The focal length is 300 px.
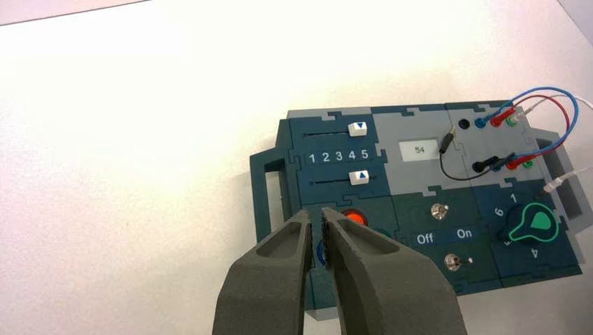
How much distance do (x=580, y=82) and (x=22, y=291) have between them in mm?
881

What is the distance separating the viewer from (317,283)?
0.936ft

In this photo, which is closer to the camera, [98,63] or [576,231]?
[576,231]

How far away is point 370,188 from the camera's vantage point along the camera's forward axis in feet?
1.07

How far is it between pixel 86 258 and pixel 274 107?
30.0 centimetres

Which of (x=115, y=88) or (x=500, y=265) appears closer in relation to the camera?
(x=500, y=265)

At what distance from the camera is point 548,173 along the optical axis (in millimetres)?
362

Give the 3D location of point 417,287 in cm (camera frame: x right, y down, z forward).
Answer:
(2.9, 2.8, 7.1)

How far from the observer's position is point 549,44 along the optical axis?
1.833ft

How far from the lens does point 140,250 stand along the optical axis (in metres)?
0.35

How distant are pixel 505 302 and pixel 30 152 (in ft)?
2.09

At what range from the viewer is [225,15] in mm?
482

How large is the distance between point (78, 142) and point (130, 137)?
0.06 metres

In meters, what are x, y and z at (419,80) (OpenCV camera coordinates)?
(0.201, -0.144, 0.491)

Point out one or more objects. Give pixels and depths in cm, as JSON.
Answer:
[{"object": "small display", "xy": [419, 149], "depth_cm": 35.0}, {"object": "top slider", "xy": [356, 128], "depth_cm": 32.9}]

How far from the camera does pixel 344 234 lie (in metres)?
0.10

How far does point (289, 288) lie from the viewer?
0.07 meters

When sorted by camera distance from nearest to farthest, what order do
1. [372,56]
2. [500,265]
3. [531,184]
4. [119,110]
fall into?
[500,265], [531,184], [119,110], [372,56]
